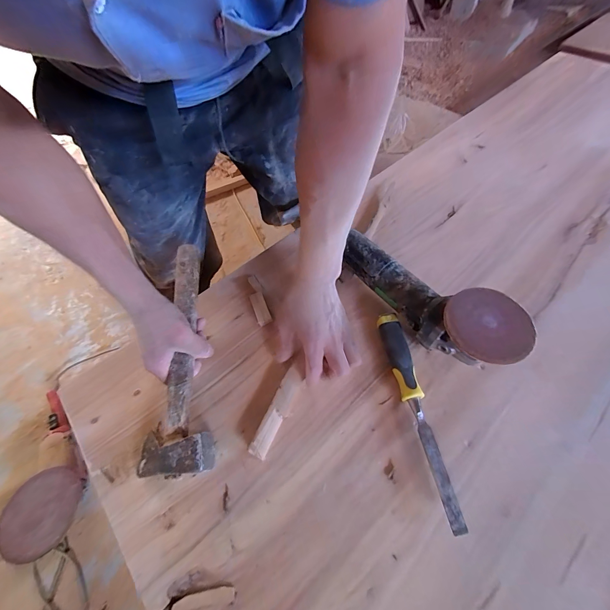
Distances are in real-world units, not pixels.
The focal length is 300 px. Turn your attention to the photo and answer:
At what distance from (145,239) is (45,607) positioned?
88.3 cm

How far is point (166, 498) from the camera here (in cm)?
35.9

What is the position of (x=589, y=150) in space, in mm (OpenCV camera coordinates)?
(651, -354, 693)

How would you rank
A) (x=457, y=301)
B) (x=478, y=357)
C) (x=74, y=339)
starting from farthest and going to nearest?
(x=74, y=339), (x=457, y=301), (x=478, y=357)

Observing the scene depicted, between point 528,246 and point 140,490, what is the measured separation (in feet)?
2.293

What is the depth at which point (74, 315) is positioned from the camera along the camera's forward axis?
3.950 ft

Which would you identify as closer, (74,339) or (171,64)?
(171,64)

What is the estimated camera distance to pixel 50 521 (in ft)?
2.201

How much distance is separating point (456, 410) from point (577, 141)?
2.513 feet

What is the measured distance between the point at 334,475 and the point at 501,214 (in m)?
0.560

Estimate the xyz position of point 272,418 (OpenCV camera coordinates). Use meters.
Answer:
(-0.041, 0.145, 0.387)

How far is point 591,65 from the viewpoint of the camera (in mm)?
916

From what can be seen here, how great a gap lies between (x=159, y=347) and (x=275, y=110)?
0.372 meters

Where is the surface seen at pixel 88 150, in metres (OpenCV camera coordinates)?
(-0.307, -0.219, 0.429)

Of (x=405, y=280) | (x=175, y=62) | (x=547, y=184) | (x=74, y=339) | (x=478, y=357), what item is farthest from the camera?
(x=74, y=339)

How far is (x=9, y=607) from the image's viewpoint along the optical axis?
2.281 feet

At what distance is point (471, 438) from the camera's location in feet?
1.222

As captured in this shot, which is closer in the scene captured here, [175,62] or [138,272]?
[175,62]

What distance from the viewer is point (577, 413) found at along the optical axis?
377mm

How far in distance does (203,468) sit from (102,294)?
3.870 feet

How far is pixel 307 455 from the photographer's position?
37.4 cm

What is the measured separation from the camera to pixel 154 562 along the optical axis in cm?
32.9

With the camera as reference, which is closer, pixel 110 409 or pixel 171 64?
pixel 171 64
